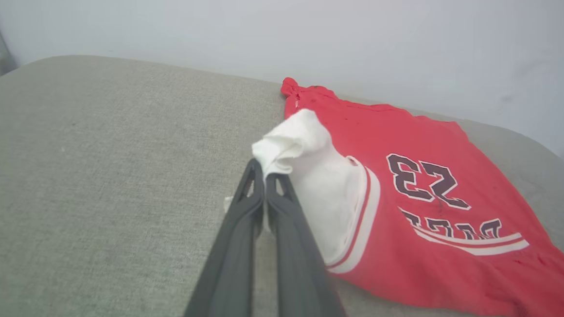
### whats closer to the camera the point at (84,277) or the point at (61,41)
Reply in plain English.
That's the point at (84,277).

### depth from camera for the point at (152,8)
Reply in plain English.
Roughly 503 millimeters from the viewpoint.

### Compute the depth of the point at (134,147) in camera coordinates. Reply in plain English.
Maybe 245 millimeters.

### How far away from the viewer does the point at (455,151) sit? Reply in plain English.
About 371 millimeters.

### Which is farther from the spot the photo was taken from, the point at (95,108) or the point at (149,312)? Reply in plain English.
The farther one is the point at (95,108).

